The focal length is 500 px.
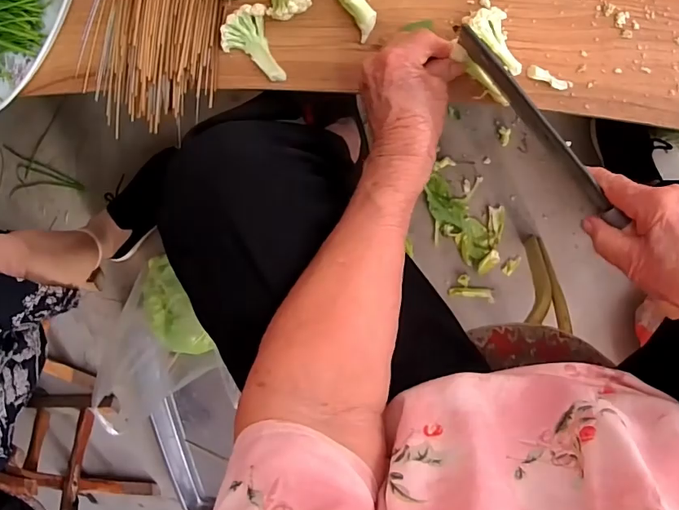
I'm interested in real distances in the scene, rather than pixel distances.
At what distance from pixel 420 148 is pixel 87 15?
43.1 centimetres

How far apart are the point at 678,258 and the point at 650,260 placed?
0.066 feet

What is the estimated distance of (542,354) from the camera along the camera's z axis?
45.9 cm

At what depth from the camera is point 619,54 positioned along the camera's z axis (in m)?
0.373

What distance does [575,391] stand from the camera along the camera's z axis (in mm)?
290

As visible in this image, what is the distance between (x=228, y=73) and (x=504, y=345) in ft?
1.234

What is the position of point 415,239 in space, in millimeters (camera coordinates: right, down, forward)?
(113, -23, 745)

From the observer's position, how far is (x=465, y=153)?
0.710 metres

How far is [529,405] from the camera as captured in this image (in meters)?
0.302

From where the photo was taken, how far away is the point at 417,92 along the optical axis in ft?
1.135

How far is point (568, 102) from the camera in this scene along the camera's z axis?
15.55 inches

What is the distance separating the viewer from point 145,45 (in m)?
0.457

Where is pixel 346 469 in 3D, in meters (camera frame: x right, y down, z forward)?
(0.000, 0.111, 0.245)

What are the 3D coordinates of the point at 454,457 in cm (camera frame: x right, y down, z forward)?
(6.0, 11.5, 26.1)

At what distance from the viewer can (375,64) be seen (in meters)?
0.352

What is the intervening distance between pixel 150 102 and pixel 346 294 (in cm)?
31.2
